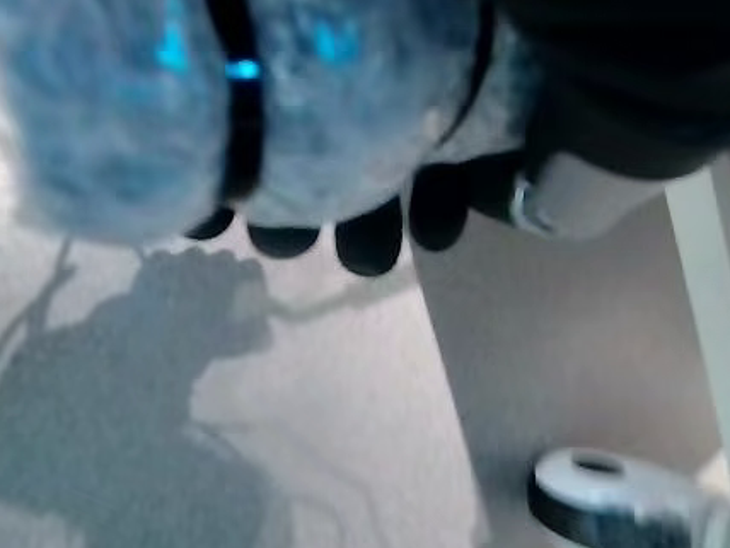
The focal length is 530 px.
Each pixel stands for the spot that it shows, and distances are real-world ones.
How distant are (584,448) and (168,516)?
0.389 meters

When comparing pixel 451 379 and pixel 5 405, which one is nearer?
pixel 5 405

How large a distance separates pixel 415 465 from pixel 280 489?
0.116 metres

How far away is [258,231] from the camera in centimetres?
11.8

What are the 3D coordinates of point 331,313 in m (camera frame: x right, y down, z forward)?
(-0.026, 0.030, 0.414)

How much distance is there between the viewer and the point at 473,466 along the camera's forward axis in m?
0.470

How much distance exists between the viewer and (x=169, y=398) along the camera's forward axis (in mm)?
356

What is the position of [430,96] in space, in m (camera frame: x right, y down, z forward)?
(0.010, -0.026, 0.079)

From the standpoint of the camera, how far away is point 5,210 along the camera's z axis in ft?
1.040

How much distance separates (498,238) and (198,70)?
0.455m

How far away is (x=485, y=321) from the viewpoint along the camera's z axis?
19.08 inches

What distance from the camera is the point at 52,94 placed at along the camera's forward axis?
0.070m

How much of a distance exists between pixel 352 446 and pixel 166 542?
0.144m

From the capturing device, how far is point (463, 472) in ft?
1.525

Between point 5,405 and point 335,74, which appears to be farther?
point 5,405

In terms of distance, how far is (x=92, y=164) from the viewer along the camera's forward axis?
0.250ft
